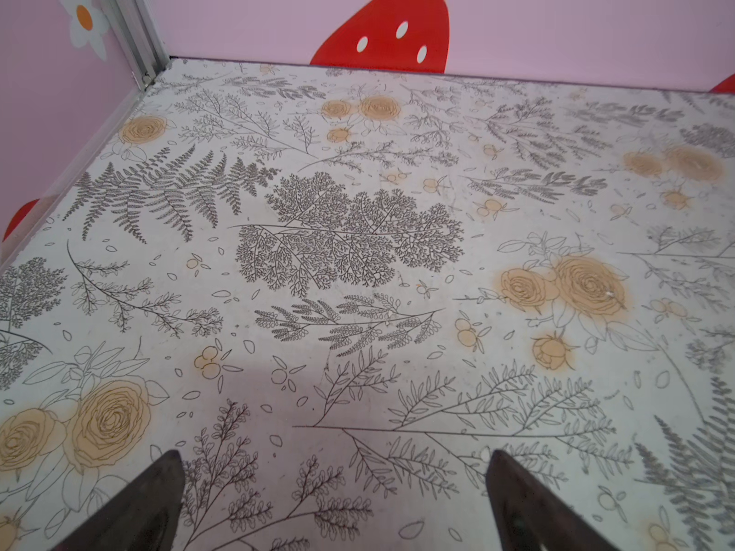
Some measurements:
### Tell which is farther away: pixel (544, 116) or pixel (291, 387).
That would be pixel (544, 116).

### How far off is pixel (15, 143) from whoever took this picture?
It's about 9.4 inches away.

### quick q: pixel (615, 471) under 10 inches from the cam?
yes

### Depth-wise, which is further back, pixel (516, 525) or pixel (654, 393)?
Pixel (654, 393) sits farther back.

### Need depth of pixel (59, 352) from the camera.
It's about 6.1 inches away.

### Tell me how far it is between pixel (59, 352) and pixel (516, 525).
roughly 8.8 inches

